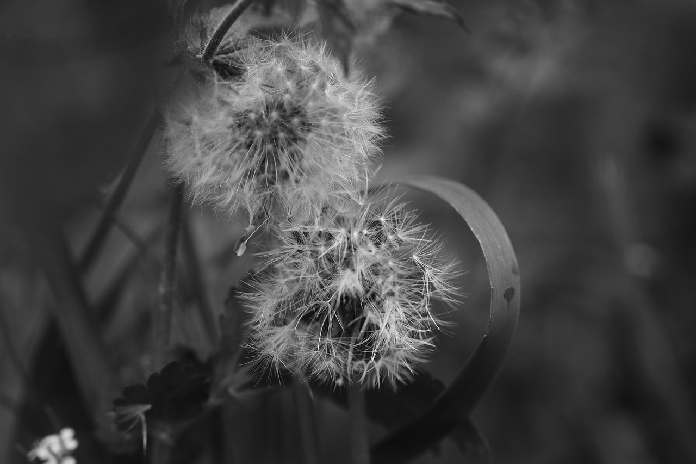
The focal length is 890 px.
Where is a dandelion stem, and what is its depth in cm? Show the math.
Position in the image: (167, 282)
Edge pixels: (159, 369), (178, 184)
Size in the image = sqrt((178 - 159)^2 + (369 - 184)^2) = 186 px
Real size ≈ 3.6 cm
Distance = focal length * real size / size in the image = 890 * 3.6 / 186 = 17.2 cm
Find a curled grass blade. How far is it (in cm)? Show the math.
Position in the image: (490, 340)
Edge pixels: (429, 447), (490, 207)
Size in the image = sqrt((490 - 429)^2 + (447 - 207)^2) = 248 px
Real size ≈ 4.9 cm
Distance = focal length * real size / size in the image = 890 * 4.9 / 248 = 17.6 cm
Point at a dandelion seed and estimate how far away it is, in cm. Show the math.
Position in the image: (273, 132)
Edge pixels: (167, 153), (378, 109)
Size in the image = sqrt((378 - 167)^2 + (153 - 109)^2) = 216 px
Real size ≈ 4.0 cm
Distance = focal length * real size / size in the image = 890 * 4.0 / 216 = 16.5 cm
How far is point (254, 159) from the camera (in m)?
0.16
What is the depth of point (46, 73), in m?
0.15
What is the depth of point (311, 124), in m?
0.17
